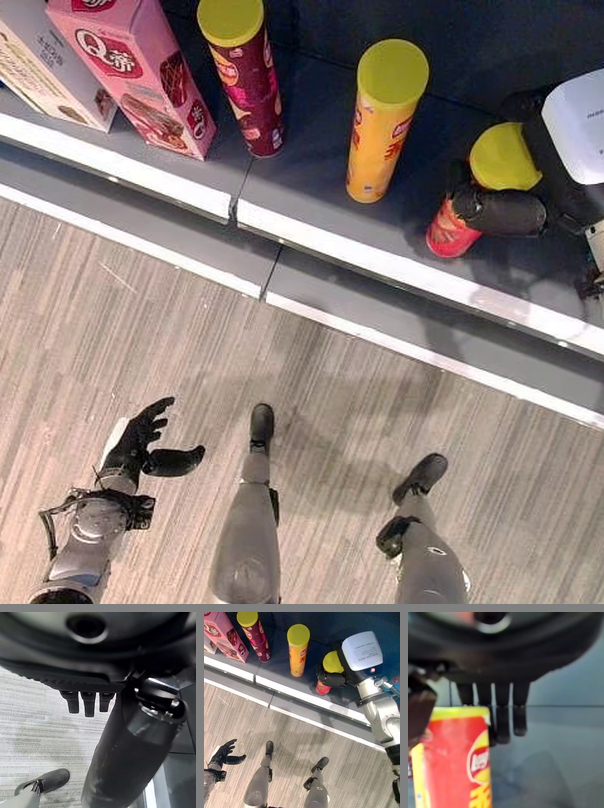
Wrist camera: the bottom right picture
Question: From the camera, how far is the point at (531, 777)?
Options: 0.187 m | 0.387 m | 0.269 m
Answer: 0.269 m

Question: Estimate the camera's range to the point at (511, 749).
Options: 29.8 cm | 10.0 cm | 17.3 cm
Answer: 29.8 cm

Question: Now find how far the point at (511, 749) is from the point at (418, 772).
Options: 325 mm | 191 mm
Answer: 191 mm

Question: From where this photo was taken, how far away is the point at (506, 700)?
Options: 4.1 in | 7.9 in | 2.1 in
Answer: 4.1 in

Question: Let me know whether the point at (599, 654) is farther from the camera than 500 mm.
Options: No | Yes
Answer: No

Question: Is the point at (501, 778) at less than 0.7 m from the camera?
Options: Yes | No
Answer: Yes

